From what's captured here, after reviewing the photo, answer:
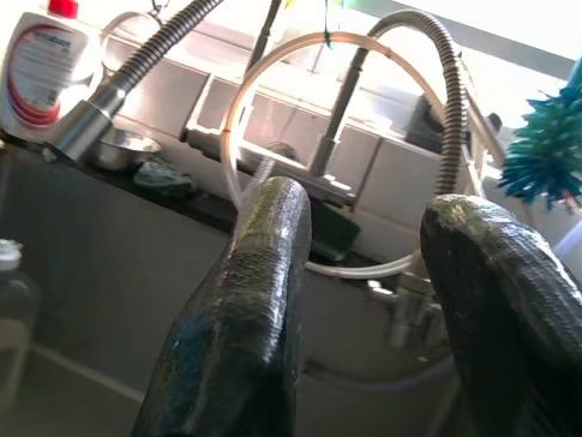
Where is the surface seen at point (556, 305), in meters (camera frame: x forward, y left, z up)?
(0.061, -0.034, -0.011)

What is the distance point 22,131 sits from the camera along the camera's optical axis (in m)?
0.49

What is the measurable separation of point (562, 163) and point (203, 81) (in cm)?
34.9

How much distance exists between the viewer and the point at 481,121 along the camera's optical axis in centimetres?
36.1

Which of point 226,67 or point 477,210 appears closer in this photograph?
point 477,210

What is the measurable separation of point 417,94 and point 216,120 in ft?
0.69

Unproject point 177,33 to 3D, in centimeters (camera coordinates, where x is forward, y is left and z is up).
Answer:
(30.3, 7.4, 12.0)

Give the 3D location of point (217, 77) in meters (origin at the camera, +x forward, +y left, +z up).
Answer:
(0.495, 0.077, 0.148)

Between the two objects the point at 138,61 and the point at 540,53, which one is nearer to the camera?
the point at 138,61

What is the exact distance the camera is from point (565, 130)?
0.32 meters

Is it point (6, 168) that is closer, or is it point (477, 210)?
point (477, 210)

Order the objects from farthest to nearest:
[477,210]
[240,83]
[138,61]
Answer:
[240,83] → [138,61] → [477,210]

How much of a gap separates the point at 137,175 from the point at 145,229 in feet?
0.18

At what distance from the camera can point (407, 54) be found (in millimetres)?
439

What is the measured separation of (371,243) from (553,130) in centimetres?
22.9

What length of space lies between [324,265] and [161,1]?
33.9cm

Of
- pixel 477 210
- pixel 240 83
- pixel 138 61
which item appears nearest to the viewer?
pixel 477 210

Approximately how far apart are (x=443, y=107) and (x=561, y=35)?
178 mm

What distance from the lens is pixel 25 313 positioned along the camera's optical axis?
0.45 m

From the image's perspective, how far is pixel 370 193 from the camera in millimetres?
500

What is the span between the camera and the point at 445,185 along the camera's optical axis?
32.8 centimetres

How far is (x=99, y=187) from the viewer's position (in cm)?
49.9

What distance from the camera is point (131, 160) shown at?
1.631ft
